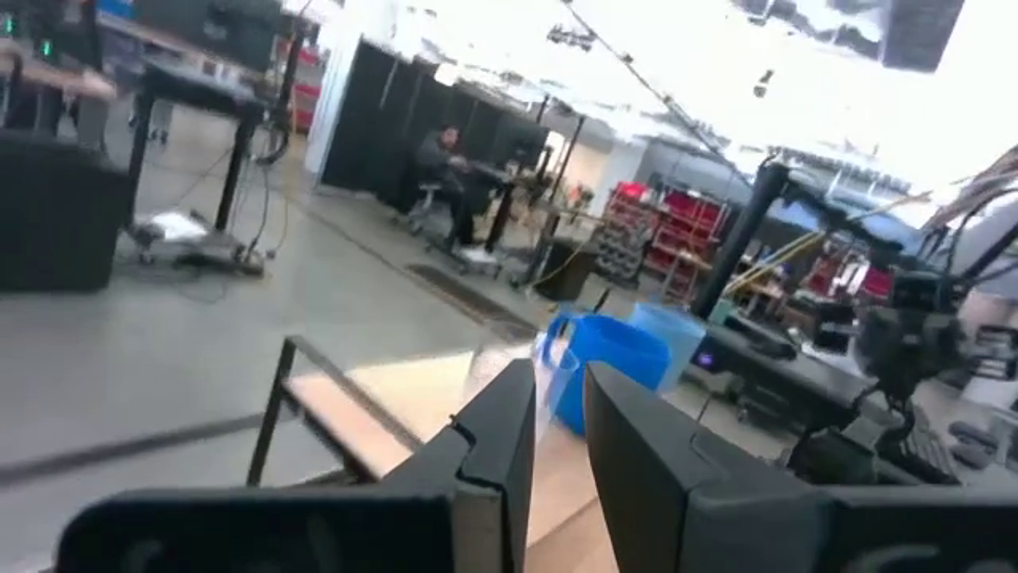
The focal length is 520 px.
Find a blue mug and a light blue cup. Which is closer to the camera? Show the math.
Blue mug: pixel (627, 357), depth ≈ 41.3 cm
Light blue cup: pixel (670, 323), depth ≈ 52.9 cm
Comparison: 41.3 < 52.9
Closer: blue mug
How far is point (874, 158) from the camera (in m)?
4.007
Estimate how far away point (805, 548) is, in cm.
3.8
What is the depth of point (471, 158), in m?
4.870
